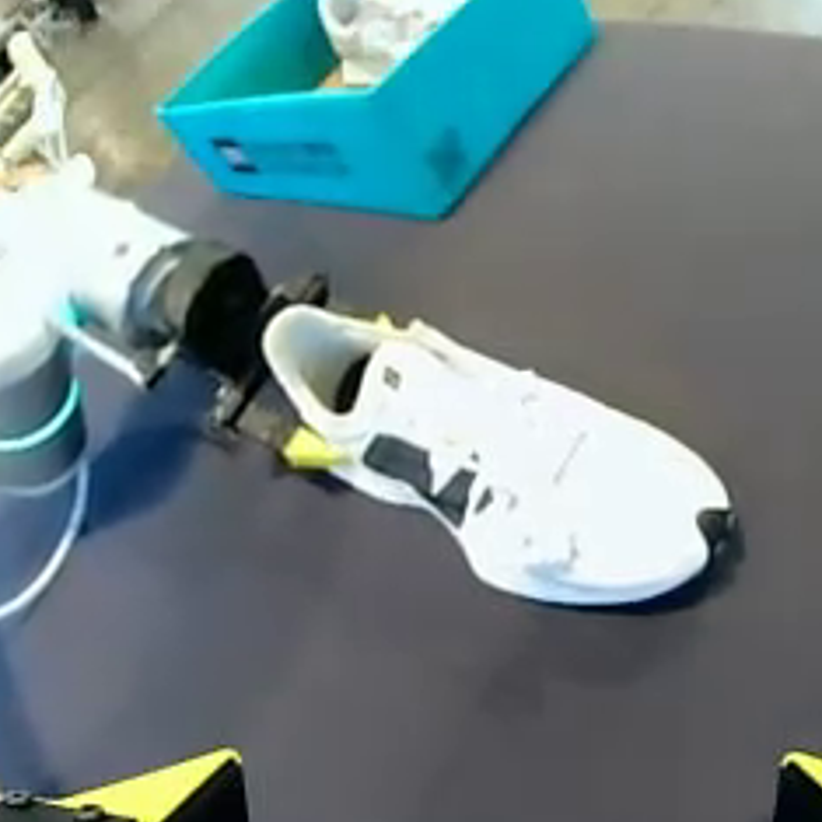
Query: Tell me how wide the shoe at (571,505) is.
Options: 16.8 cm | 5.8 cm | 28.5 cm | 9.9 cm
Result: 9.9 cm
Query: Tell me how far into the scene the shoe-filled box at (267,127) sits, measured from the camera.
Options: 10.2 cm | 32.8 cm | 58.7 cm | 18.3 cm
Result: 58.7 cm
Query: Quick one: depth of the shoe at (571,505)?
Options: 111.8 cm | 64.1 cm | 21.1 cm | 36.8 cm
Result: 36.8 cm
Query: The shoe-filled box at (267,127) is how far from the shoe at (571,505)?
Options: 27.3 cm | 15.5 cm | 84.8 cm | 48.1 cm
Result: 48.1 cm
